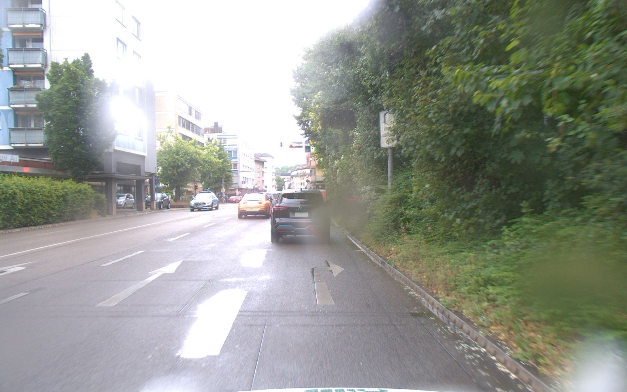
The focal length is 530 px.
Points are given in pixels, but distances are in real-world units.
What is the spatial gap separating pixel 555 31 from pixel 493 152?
109 inches

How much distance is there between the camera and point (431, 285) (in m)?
7.96

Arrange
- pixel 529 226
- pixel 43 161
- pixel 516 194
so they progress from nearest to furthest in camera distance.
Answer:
pixel 529 226 < pixel 516 194 < pixel 43 161

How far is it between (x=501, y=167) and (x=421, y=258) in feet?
9.38

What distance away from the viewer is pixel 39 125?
39698 mm

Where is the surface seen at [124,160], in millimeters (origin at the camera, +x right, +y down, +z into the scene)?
(-15329, -2406, 41658)

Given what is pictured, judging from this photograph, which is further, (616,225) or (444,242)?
(444,242)

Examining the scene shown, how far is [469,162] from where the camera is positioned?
28.8ft

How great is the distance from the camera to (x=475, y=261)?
7542mm

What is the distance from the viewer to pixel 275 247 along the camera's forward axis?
15.0m

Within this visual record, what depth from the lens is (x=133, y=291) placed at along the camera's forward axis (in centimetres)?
814

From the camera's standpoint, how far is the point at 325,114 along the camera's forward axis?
56.7 feet

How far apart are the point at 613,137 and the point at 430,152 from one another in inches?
155

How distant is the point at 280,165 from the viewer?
600 inches

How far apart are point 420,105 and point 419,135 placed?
0.41 meters

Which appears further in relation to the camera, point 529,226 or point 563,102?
point 529,226

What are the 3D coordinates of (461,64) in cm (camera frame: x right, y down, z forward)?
(181, -154, 669)

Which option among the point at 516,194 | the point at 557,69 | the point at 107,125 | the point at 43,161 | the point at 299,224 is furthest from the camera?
the point at 43,161

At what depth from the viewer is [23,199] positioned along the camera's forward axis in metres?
25.4

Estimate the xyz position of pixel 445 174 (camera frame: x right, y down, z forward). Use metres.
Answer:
(2.20, -0.30, 9.11)

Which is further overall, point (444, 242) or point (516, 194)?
point (444, 242)

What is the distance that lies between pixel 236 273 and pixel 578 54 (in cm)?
729

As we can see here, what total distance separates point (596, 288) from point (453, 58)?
3268mm
